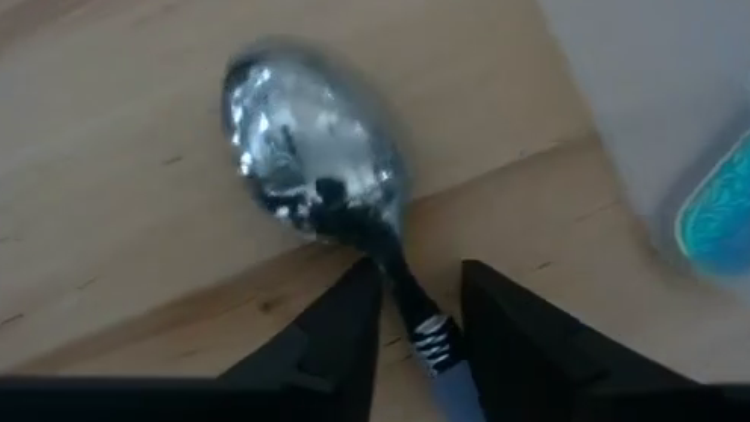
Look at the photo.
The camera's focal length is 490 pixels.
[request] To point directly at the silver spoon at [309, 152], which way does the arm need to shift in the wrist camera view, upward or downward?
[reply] up
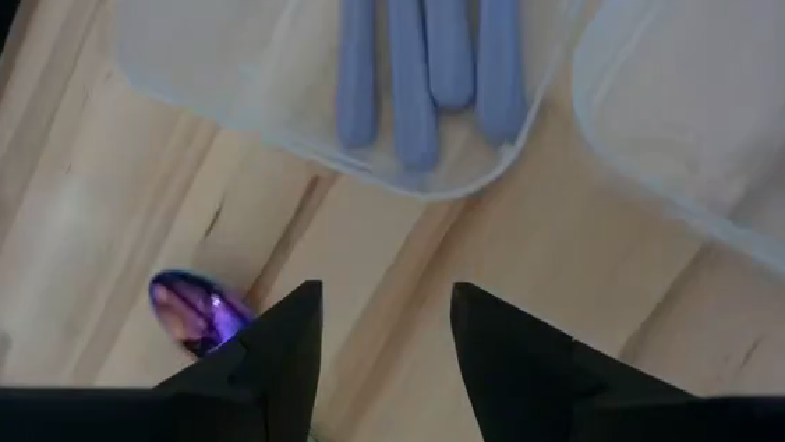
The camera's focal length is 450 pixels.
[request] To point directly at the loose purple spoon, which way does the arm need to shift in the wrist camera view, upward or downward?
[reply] down
